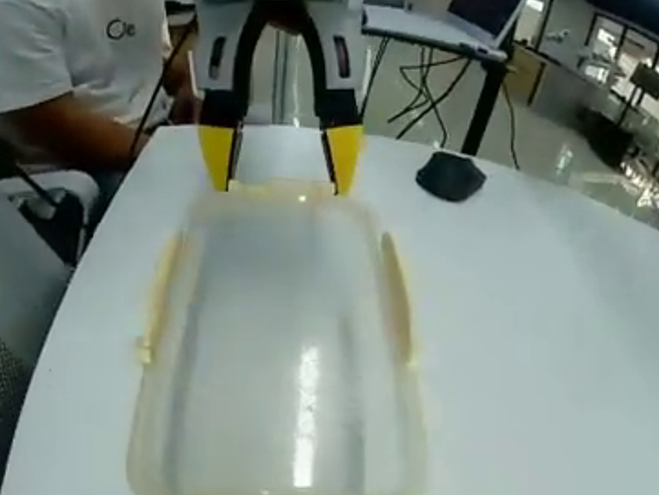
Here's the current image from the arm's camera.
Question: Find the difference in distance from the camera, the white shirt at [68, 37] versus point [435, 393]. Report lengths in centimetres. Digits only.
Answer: 25.5

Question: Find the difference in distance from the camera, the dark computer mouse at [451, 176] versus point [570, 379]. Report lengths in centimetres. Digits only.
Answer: 14.6

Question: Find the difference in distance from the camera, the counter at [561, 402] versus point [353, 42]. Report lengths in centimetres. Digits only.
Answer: 4.6

